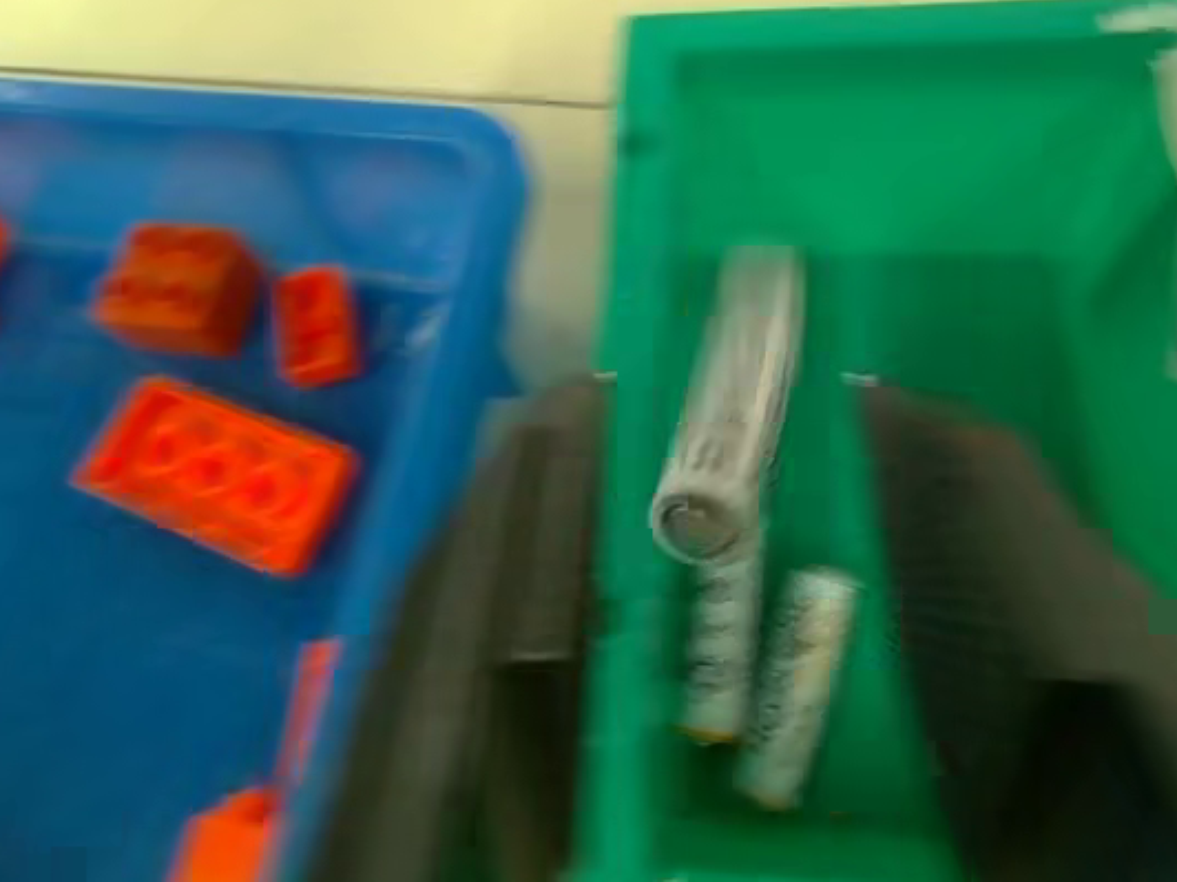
the falling battery aperture needed (inches): 0.8
depth to the falling battery (inches): 7.1
